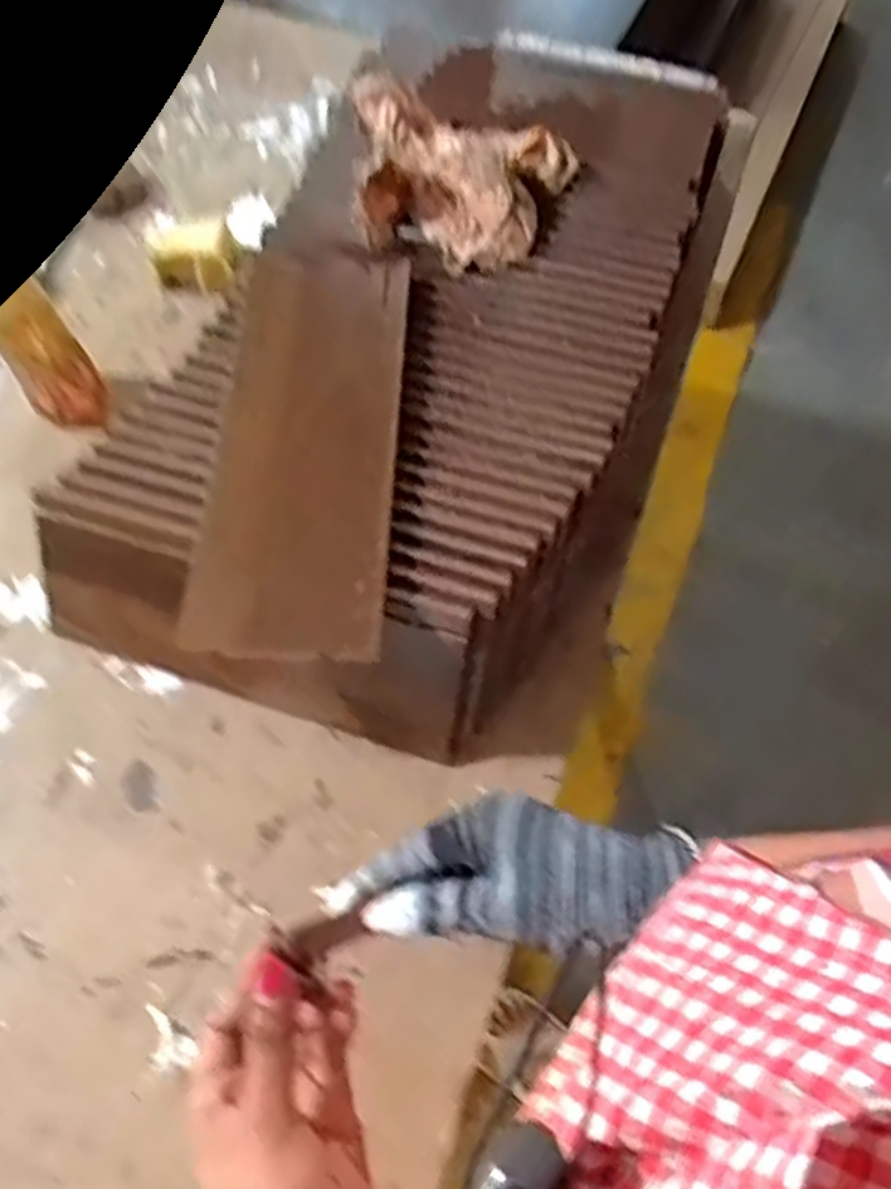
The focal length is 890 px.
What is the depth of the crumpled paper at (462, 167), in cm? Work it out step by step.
Endpoints: (347, 94), (578, 173)
Actual size ≈ 17.9 cm
Size in the image = sqrt((578 - 347)^2 + (173 - 94)^2) = 244 px
Depth = focal length * actual size / size in the image = 890 * 17.9 / 244 = 65.3 cm
